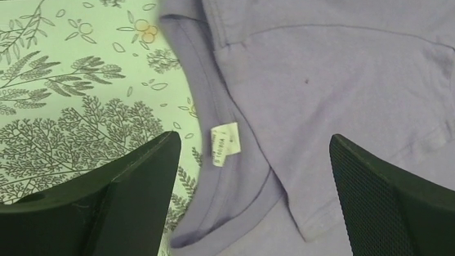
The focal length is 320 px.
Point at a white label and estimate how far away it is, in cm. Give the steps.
Pixel: (224, 135)
Opposite edges: (211, 145), (239, 144)
Span in the image = sqrt((239 - 211)**2 + (145 - 144)**2) = 28 px
True span ~ 2.2 cm
Distance = focal length * true span / span in the image = 320 * 2.2 / 28 = 25.1 cm
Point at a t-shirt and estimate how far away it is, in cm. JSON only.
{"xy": [300, 50], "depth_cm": 26.3}
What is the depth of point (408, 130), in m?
0.301
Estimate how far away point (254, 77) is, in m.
0.253
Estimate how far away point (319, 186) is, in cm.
27.8
